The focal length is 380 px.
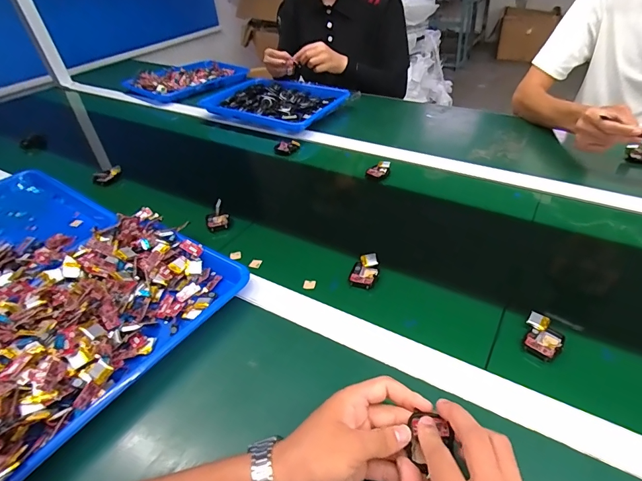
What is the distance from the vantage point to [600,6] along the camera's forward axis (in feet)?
2.399

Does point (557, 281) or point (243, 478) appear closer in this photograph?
point (243, 478)

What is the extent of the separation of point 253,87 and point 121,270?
0.620m

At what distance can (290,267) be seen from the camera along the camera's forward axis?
64.2 centimetres

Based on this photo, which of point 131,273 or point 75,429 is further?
point 131,273

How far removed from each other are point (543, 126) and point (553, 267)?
1.298 ft

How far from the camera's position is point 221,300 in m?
0.487

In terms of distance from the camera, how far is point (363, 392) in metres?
0.327

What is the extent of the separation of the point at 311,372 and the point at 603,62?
2.927ft

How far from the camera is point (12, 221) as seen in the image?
698 millimetres

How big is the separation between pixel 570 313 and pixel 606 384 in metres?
0.693

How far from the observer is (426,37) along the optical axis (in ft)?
5.345

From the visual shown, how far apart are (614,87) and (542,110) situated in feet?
0.571

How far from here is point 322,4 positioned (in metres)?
1.056

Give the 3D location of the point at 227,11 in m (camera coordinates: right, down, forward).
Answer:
(-0.511, -1.280, 2.196)

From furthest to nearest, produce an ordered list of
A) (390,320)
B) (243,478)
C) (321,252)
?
(321,252)
(390,320)
(243,478)

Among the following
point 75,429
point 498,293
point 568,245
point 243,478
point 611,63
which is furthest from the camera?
point 498,293

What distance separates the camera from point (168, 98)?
1089 millimetres

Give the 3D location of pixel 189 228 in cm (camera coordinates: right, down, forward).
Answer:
(-19.8, -1.8, 60.8)

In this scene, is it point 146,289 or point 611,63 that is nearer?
point 146,289

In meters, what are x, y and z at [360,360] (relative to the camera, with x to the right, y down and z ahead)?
(0.046, 0.135, 0.427)

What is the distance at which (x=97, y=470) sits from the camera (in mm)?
374

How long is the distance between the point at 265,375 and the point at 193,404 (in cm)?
7.5
